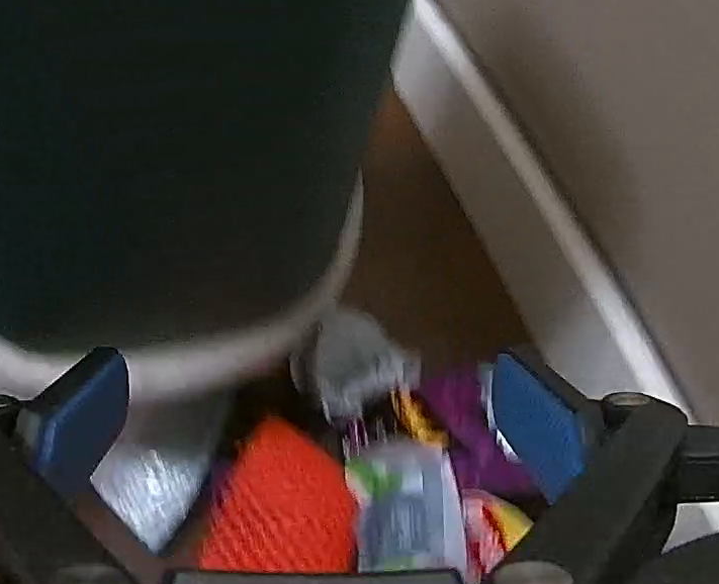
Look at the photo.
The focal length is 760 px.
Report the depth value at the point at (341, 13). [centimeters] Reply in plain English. In camera coordinates, the point at (341, 13) has a depth of 21 centimeters.
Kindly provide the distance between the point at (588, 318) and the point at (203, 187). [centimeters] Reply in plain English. The distance separating the point at (588, 318) and the point at (203, 187) is roughly 35 centimeters.
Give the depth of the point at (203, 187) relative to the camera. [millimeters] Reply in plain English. Measured from the camera, the point at (203, 187) is 259 millimeters away.
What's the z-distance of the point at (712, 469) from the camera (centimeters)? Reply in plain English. From the lens, the point at (712, 469) is about 9 centimeters away.
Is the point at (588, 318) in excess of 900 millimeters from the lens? No
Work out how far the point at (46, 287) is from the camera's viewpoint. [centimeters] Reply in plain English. Seen from the camera, the point at (46, 287) lies at a depth of 29 centimeters.
